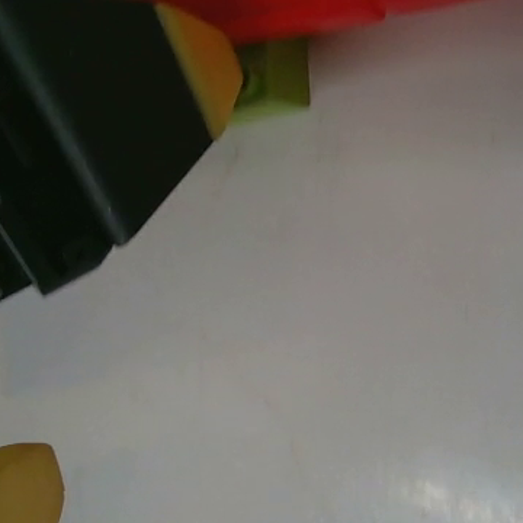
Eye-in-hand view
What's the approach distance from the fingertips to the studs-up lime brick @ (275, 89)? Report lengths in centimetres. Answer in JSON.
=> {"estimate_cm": 11.9}
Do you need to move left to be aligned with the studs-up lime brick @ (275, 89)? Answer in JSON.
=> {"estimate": true}
